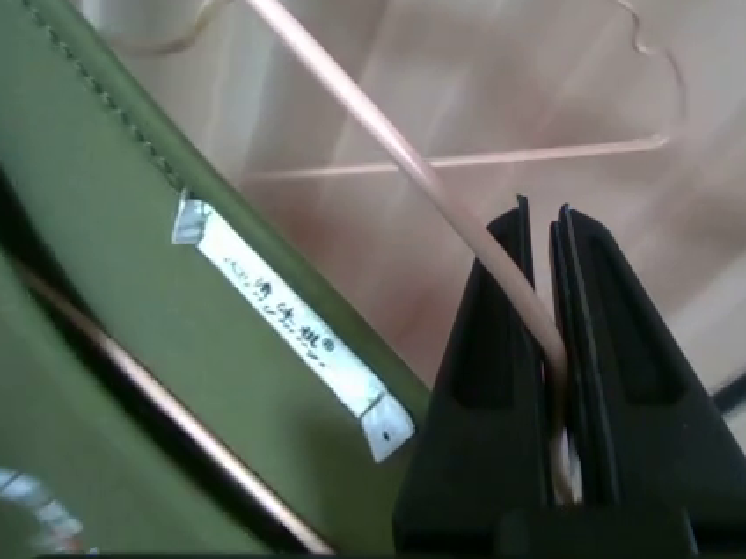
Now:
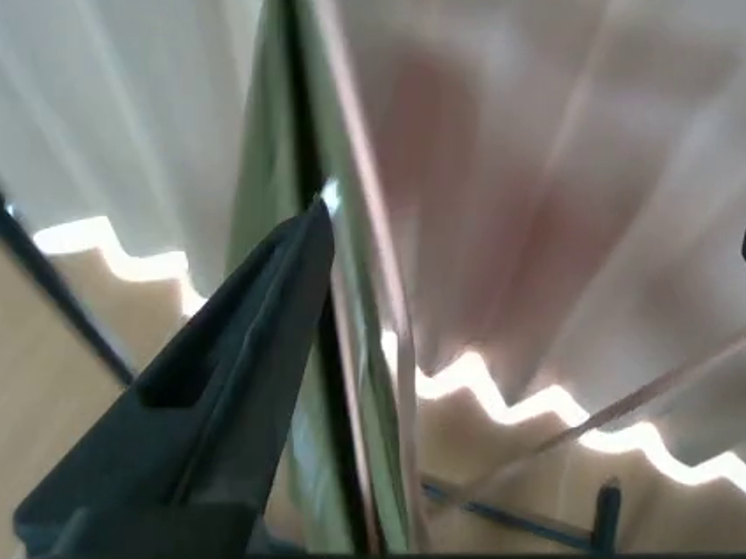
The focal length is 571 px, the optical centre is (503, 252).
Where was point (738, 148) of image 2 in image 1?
[501, 114]
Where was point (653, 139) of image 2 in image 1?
[431, 97]
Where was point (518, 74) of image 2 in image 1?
[312, 12]
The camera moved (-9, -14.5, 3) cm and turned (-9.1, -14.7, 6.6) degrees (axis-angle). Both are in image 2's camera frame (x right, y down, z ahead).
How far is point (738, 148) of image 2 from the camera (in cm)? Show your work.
In image 1: (501, 114)
Lens distortion: small
Corrected for the turn = (501, 114) rotated by (9.1, 14.7, -6.6) degrees = (632, 0)
Parallax in y = 0 - 148 = -148 px
Pixels from centre = 0 - 252 = -252 px
Depth = (focal length * move down - pixels from centre * move ahead) / parallax = (571 * (-14.5) - (-252) * 3) / (-148) = (-8279.5 - (-756)) / (-148) = -7523.5 / (-148) = 50.8 cm
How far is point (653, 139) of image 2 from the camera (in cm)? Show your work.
In image 1: (431, 97)
Lens distortion: small
Corrected for the turn = (431, 97) rotated by (9.1, 14.7, -6.6) degrees = (555, -4)
Parallax in y = -4 - 139 = -143 px
Pixels from centre = -4 - 252 = -256 px
Depth = (focal length * move down - pixels from centre * move ahead) / parallax = (571 * (-14.5) - (-256) * 3) / (-143) = (-8279.5 - (-768)) / (-143) = -7511.5 / (-143) = 52.5 cm
